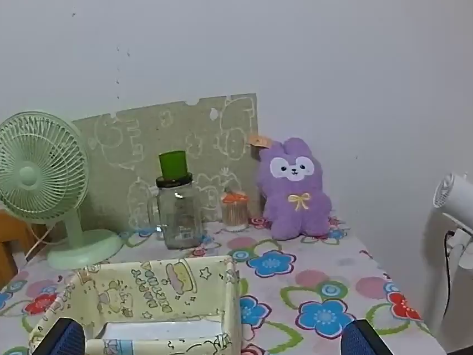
To keep a tool well away from the purple plush bunny, on which side of the green lid should it wait, left or right in the image?
a. right b. left
Answer: b
Were the wrist camera rolled upside down about its lens axis, would the purple plush bunny show up to the left or right of the green lid?
a. left b. right
Answer: a
